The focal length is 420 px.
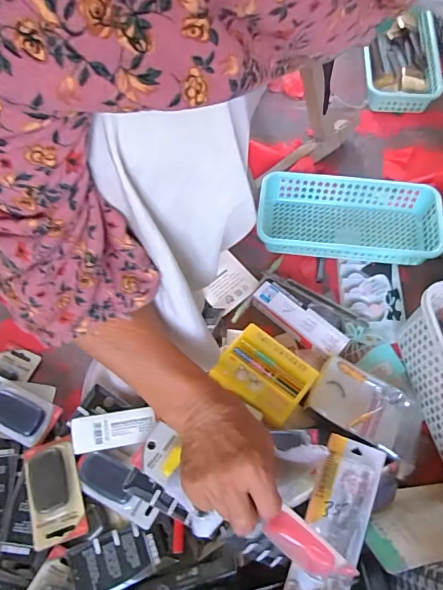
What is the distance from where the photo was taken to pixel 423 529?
17.61 inches

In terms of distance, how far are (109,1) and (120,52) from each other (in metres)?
0.014

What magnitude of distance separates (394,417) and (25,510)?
454 mm

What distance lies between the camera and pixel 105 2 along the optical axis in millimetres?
153

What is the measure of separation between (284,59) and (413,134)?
1.957 ft

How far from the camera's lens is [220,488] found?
1.027ft

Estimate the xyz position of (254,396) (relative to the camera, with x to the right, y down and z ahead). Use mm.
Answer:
(40, 123, 493)

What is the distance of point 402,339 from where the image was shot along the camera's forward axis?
21.63 inches

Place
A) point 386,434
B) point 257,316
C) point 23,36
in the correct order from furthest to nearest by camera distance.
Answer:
point 257,316, point 386,434, point 23,36

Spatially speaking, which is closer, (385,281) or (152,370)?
(152,370)

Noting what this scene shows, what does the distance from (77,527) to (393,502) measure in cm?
36.6

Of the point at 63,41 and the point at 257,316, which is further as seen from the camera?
the point at 257,316

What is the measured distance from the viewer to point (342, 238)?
0.653m

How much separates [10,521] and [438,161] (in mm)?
798

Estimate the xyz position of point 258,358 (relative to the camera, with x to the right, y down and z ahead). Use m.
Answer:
(0.048, 0.081, 0.527)

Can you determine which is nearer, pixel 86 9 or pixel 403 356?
pixel 86 9

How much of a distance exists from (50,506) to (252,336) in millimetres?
298

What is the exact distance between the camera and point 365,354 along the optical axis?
1.838ft

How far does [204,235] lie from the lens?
31.4cm

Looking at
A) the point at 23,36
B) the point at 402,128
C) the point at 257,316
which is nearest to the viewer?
the point at 23,36

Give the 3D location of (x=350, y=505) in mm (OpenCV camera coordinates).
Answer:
(142, 232, 437)

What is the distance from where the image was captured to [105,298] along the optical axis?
1.013 feet

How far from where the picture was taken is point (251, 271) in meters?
0.635
